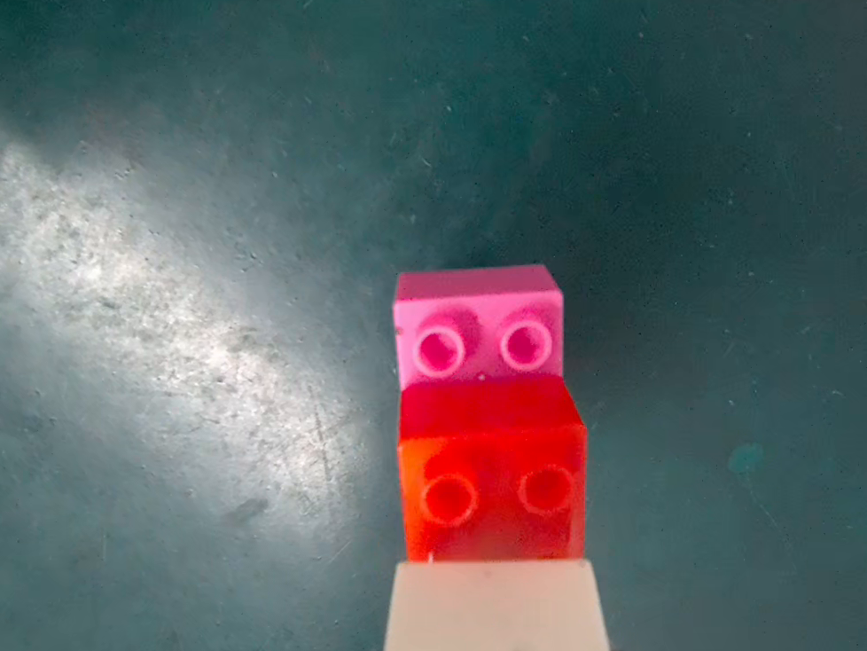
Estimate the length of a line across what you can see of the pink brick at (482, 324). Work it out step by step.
Actual size: about 3.2 cm
Edge pixels: (395, 331), (562, 318)
Apparent size = sqrt((562 - 395)^2 + (331 - 318)^2) = 168 px
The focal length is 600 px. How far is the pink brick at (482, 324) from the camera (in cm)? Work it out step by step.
Depth = focal length * actual size / apparent size = 600 * 3.2 / 168 = 11.4 cm
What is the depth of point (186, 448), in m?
0.224
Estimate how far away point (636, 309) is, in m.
0.223
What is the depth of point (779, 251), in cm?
22.0
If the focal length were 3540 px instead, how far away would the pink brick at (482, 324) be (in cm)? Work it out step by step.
Depth = focal length * actual size / apparent size = 3540 * 3.2 / 168 = 67.4 cm
